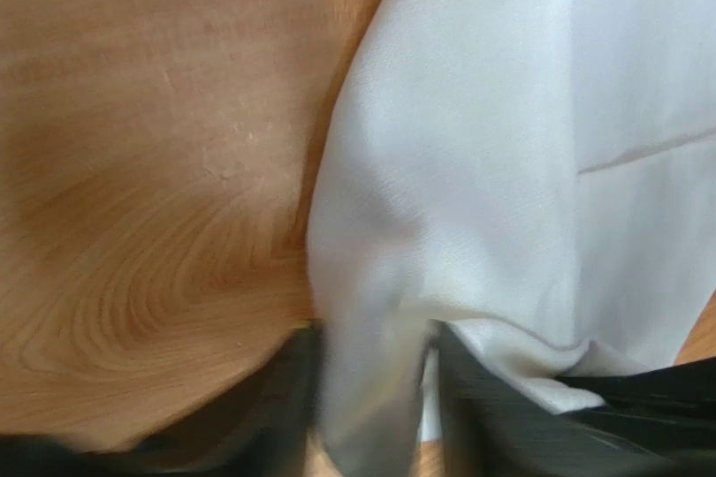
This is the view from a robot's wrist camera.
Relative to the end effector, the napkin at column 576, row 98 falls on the right.
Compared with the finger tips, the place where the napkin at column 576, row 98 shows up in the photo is higher.
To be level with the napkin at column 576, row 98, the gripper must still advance 98 mm.
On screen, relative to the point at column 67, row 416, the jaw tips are higher.
